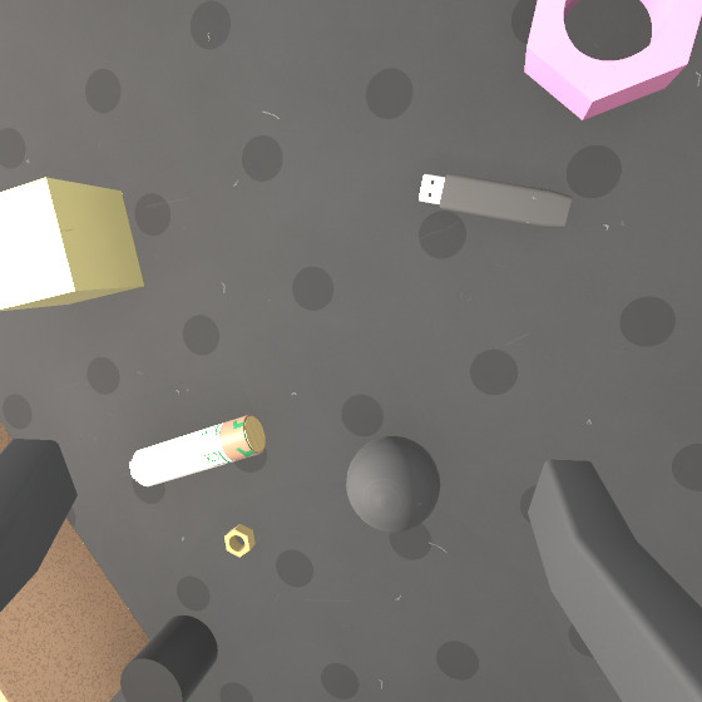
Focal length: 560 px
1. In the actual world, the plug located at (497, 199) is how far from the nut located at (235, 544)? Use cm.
15.4 centimetres
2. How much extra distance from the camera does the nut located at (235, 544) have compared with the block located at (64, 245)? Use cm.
3.9 centimetres
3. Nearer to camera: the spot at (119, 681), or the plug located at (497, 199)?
The plug located at (497, 199)
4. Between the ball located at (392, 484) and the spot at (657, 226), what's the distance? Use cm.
10.7 centimetres
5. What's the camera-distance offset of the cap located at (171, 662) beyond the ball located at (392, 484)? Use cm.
3.8 centimetres
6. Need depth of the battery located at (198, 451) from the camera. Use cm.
19.7 centimetres
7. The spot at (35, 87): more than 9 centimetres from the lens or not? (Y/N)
Y
